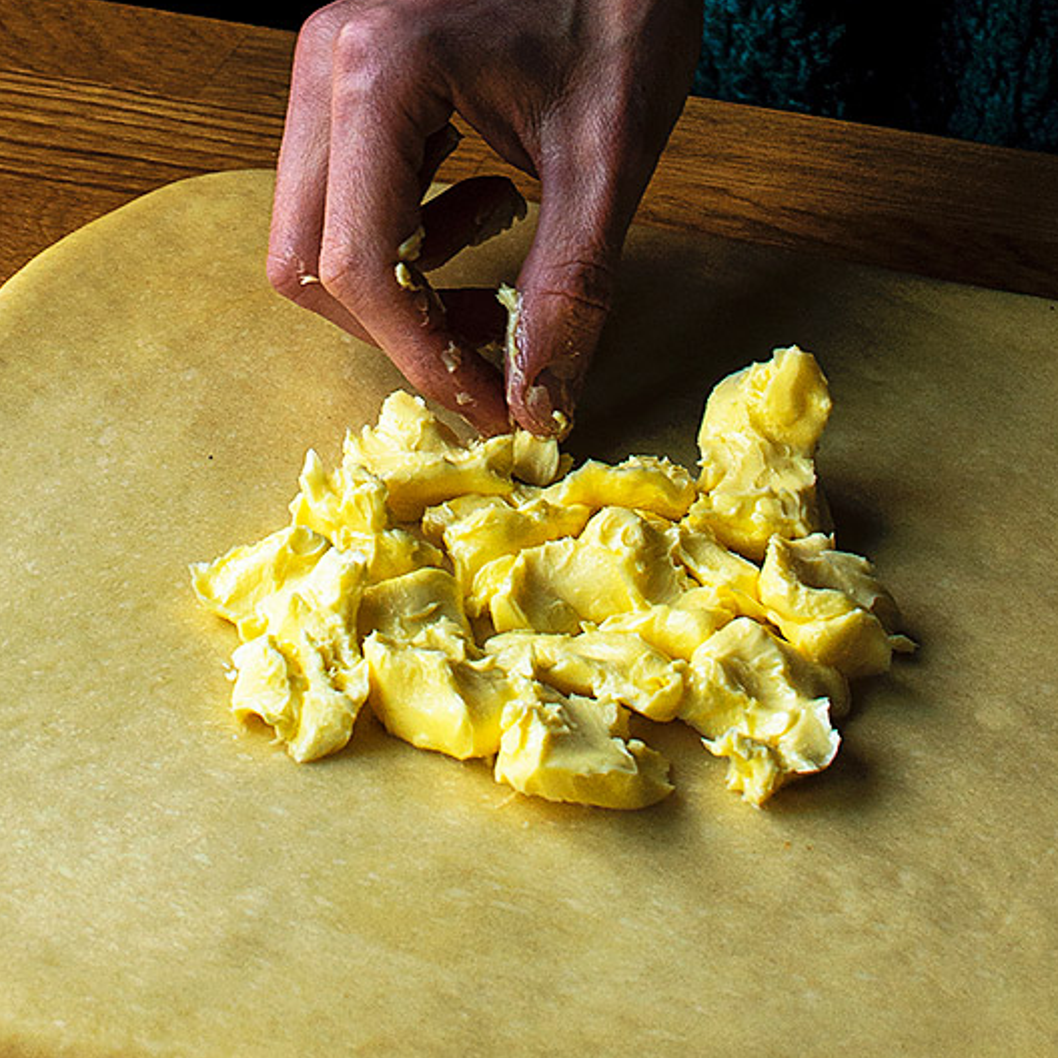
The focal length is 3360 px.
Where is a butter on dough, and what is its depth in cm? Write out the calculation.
Pixel: (568, 602)
Opposite edges: (207, 602), (884, 596)
Span in pixels = √((884 − 207)² + (602 − 596)²) = 677 px
Physical span ≈ 16.8 cm
Distance from the camera = focal length × physical span ÷ span in pixels = 3360 × 16.8 ÷ 677 = 83.4 cm
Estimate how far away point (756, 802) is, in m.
0.801
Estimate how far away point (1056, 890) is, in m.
0.784
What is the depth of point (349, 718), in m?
0.807
